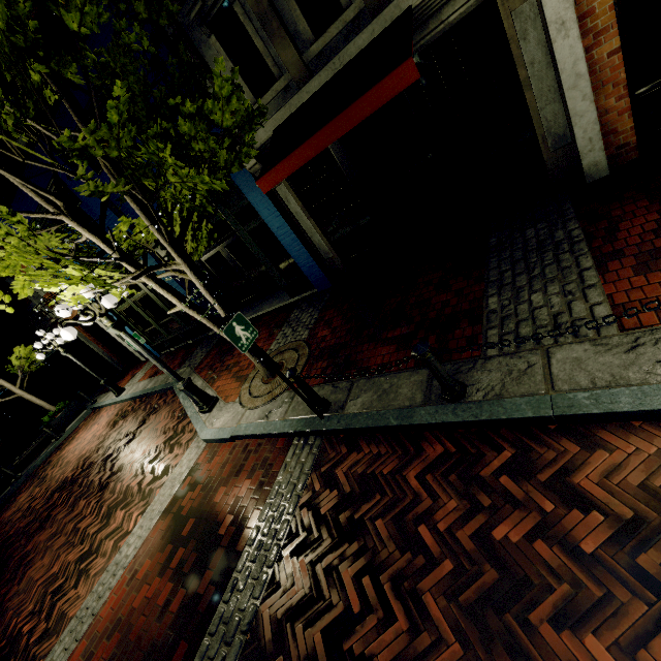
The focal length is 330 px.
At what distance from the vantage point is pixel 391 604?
275 centimetres

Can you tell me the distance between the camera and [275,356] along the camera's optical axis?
7.41 meters

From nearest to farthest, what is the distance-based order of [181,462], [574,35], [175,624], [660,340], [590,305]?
[660,340] < [590,305] < [175,624] < [574,35] < [181,462]

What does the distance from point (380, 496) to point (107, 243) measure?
5.75 meters

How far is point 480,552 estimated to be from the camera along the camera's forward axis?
2666 millimetres

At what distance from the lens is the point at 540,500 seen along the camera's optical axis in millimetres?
2684

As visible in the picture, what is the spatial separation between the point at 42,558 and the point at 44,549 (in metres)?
0.29

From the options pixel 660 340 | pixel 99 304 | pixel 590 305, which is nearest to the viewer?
pixel 660 340

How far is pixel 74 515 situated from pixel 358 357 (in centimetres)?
793

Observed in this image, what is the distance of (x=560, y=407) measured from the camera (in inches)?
117

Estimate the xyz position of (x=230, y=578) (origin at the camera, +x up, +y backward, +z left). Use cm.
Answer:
(-292, -388, 117)

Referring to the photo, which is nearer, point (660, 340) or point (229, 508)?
point (660, 340)

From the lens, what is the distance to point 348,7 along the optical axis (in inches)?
206

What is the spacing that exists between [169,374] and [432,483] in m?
5.70

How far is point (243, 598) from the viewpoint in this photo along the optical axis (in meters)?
3.59

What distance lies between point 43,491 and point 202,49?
1323 cm

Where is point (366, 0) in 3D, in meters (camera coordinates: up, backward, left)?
(4.97, -4.98, -0.54)

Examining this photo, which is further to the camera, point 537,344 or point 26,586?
point 26,586

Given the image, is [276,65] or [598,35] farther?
[276,65]

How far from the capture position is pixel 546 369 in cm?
334

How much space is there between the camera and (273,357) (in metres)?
6.85

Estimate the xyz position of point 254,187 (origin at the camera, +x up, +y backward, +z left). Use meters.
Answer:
(3.20, -7.40, 1.70)

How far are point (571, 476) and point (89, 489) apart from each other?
10.4 meters
